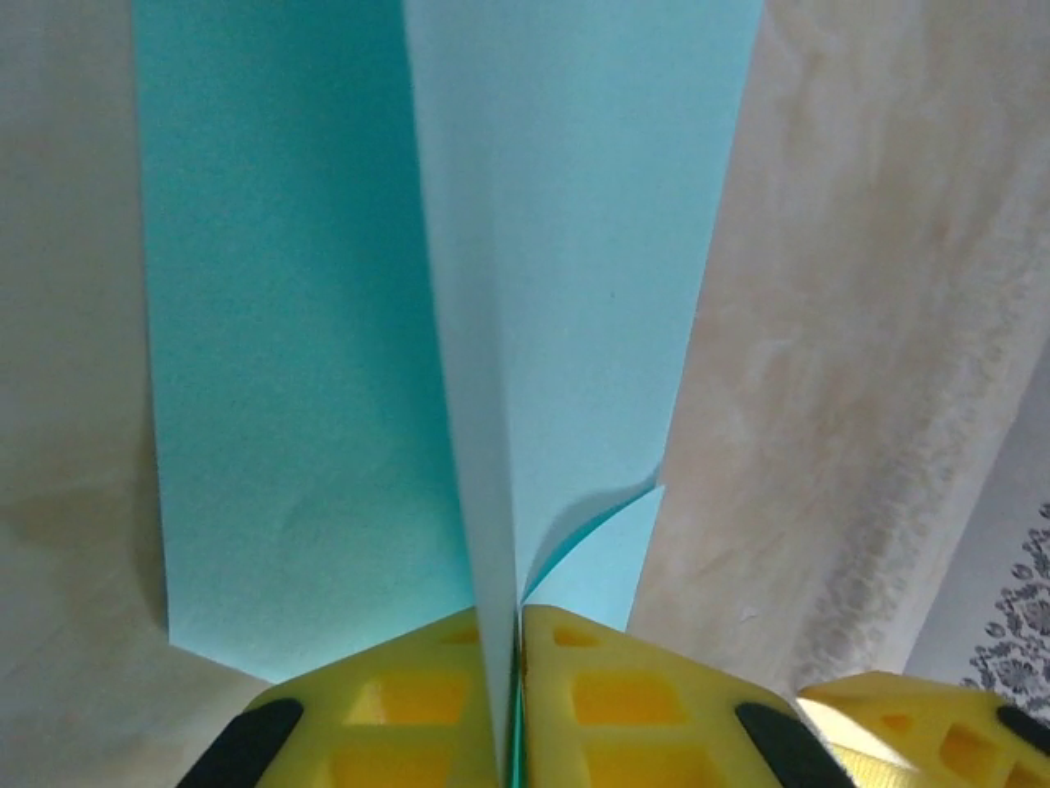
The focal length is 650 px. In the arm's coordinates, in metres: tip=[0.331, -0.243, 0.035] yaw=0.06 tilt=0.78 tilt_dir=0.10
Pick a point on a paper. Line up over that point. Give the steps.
Paper: at (566, 296)
Spot straight below the gripper: (442, 577)
Offset right in the image ~ 0.027 m
Offset up in the image ~ 0.042 m
Image right, in the arm's axes = (cos(yaw), sin(yaw)) = (cos(0.06), sin(0.06)) = (0.998, 0.060)
Image up, in the arm's axes = (-sin(yaw), cos(yaw)) = (-0.060, 0.998)
Move = offset right * image right + offset up * image up = 0.027 * (0.998, 0.060) + 0.042 * (-0.060, 0.998) = (0.024, 0.044) m
Target = tip + move = (0.331, -0.243) + (0.024, 0.044) = (0.355, -0.199) m
Distance to move = sqrt(0.024**2 + 0.044**2) = 0.050 m
Lined up before the move (within 0.02 m)? 0.050 >= 0.02, so no
